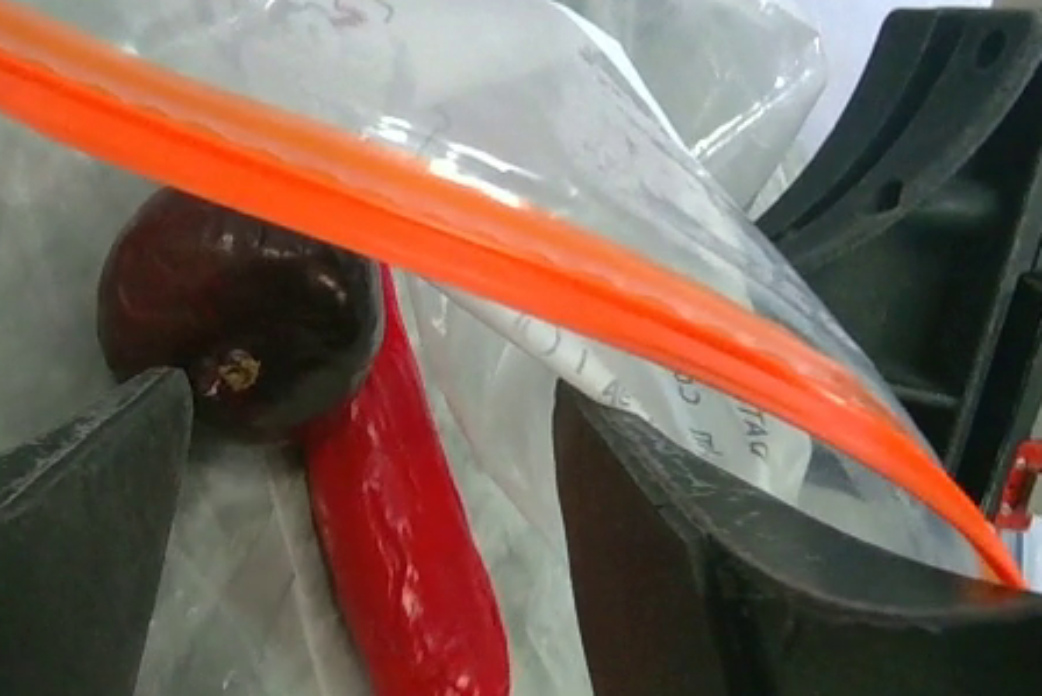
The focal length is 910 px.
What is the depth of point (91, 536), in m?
0.11
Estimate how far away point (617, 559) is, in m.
0.11
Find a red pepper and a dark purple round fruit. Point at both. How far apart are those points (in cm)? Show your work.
Red pepper: pixel (408, 585), depth ≈ 18.0 cm
Dark purple round fruit: pixel (240, 317), depth ≈ 15.9 cm
Offset across the image ≈ 6.1 cm
Depth offset = 18.0 - 15.9 = 2.1 cm
Total distance = sqrt(offset across the image^2 + depth offset^2) = sqrt(6.1^2 + 2.1^2) = 6.5 cm
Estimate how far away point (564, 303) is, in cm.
10.4
